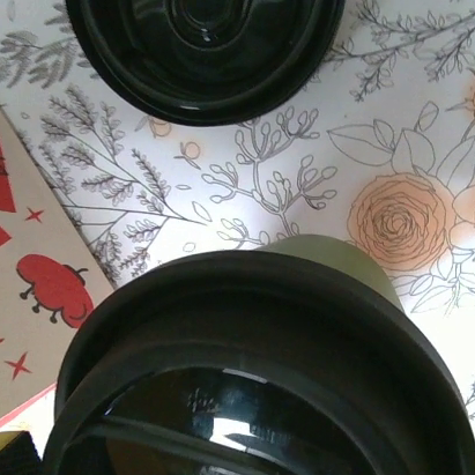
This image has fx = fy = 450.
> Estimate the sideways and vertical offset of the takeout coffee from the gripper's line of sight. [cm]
0.1 to the right, then 1.5 up
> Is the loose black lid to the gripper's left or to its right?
left
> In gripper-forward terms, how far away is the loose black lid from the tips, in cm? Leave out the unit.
10.9
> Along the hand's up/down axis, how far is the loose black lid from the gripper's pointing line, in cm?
7.8 up
